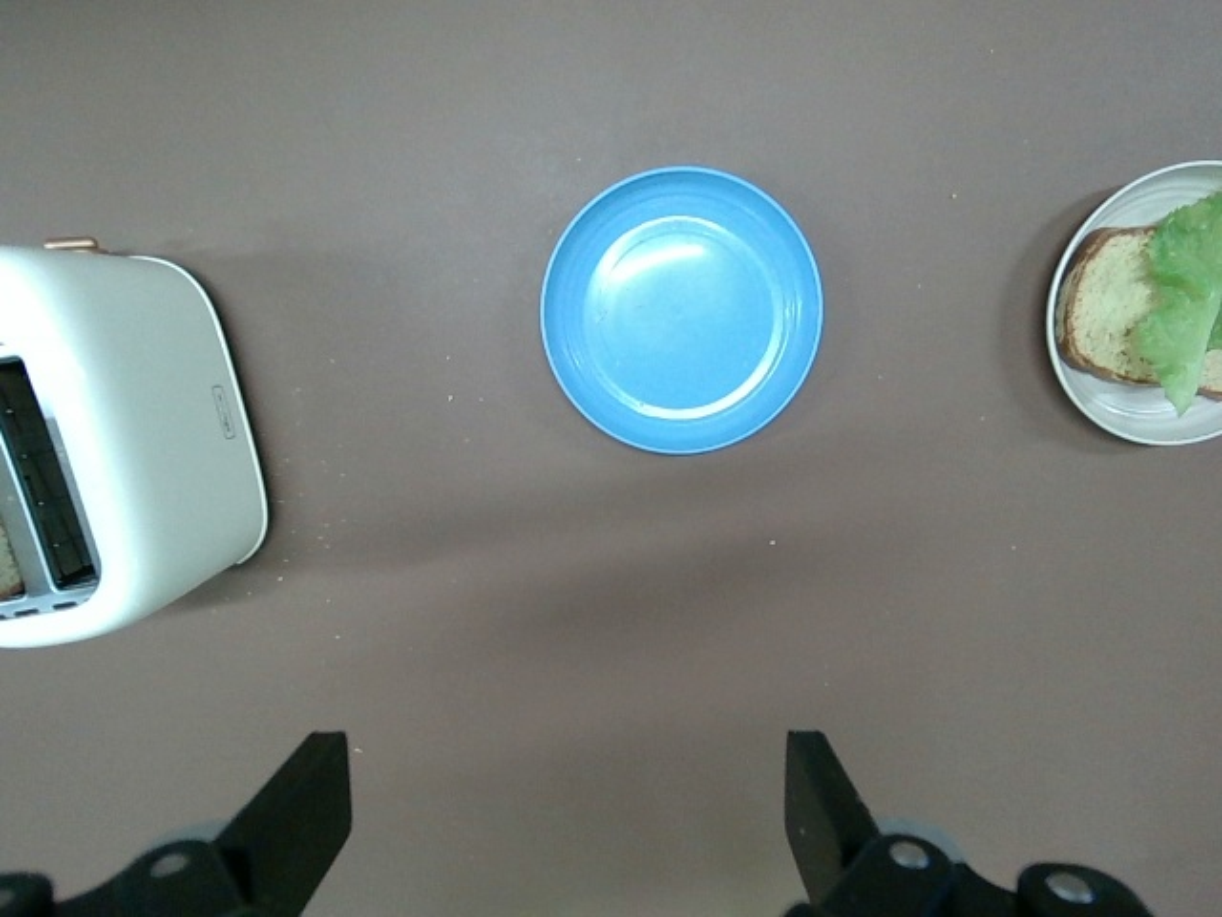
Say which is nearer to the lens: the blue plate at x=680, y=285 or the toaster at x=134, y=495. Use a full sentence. Comparing the blue plate at x=680, y=285 with the toaster at x=134, y=495, the nearer to the camera is the toaster.
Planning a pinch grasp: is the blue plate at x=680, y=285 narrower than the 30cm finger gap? yes
